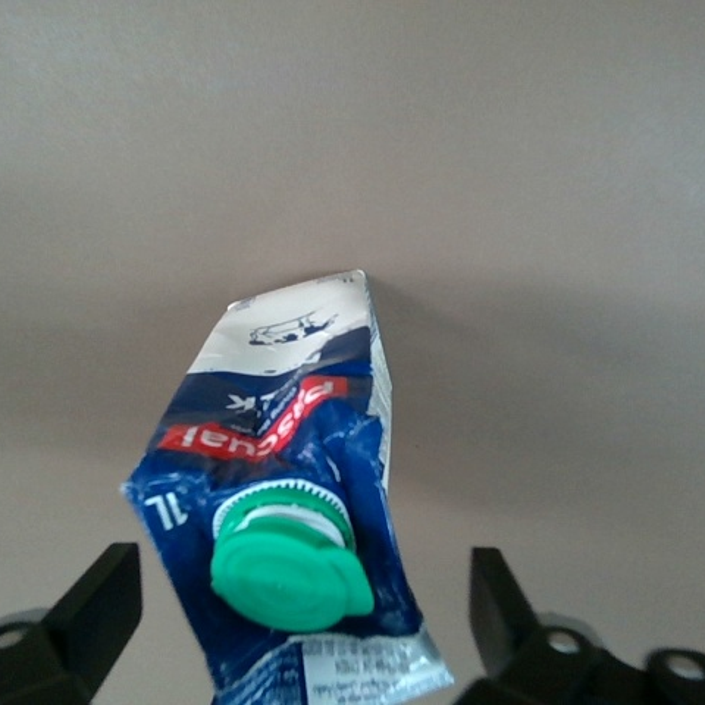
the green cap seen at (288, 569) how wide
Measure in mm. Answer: Approx. 31 mm.
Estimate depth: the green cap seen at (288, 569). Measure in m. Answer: Approx. 0.120 m.
